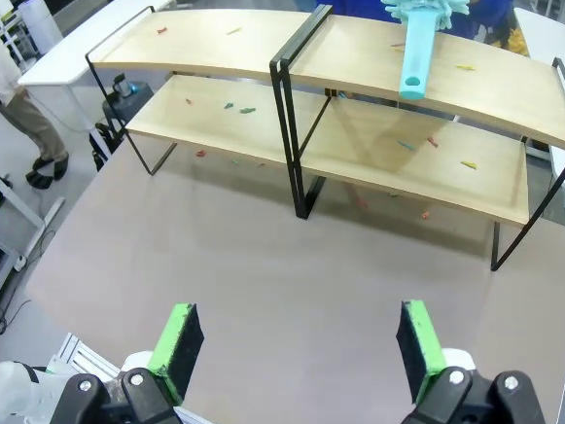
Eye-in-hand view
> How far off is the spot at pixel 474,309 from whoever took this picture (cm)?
About 56.1 cm from the camera.
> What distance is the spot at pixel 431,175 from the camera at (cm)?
54.2 cm, roughly.
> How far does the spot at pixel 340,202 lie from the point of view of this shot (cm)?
Depth: 72.9 cm.
